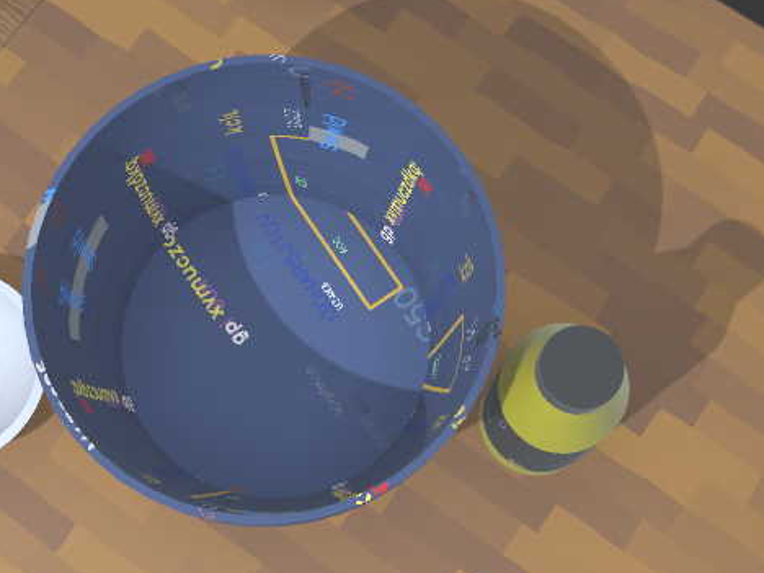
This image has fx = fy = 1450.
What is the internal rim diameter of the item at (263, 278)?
Around 6.7 inches

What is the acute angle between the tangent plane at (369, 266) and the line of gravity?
Around 90 deg

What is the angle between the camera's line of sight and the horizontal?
Around 76 deg

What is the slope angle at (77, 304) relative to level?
Around 81 deg

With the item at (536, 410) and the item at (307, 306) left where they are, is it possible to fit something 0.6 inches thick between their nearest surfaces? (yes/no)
No

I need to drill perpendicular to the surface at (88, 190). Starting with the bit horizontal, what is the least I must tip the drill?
Around 6 deg

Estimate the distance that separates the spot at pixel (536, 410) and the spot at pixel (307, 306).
Around 5.5 inches

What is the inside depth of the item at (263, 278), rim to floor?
Around 4.5 inches

